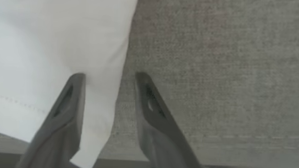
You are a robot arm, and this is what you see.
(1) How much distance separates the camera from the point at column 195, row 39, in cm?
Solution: 9.4 centimeters
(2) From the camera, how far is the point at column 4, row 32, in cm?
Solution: 8.9 centimeters
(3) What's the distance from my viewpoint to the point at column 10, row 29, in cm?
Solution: 8.7 centimeters
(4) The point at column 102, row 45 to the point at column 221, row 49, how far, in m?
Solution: 0.042 meters
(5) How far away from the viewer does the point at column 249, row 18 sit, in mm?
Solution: 89 millimeters
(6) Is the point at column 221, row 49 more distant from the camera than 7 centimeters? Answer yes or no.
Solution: yes
